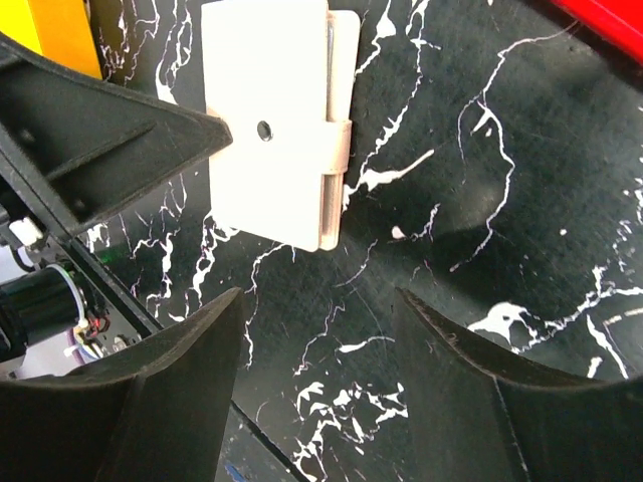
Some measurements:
Question: Can you tell how far the surface at 307,324 is from the camera? A rough figure will do. Tell me briefly.
Answer: Depth: 0.23 m.

Question: How far back from the lens is the surface at 302,278? A rough figure will do. Tell me briefly.
Answer: About 0.22 m.

Question: The surface at 110,109 or the surface at 475,19: which one is nearer the camera? Tell me briefly.
Answer: Closer: the surface at 475,19

Question: What distance is there between the surface at 90,224 and the surface at 110,109? A rough figure will do. Answer in a sentence.
Answer: I'd say 0.05 m.

Question: What's the camera's distance to the surface at 246,351? A rough figure will do. Tell me briefly.
Answer: 0.27 m.

Question: the surface at 90,224 further from lens than the surface at 61,362
Yes or no?
Answer: No.

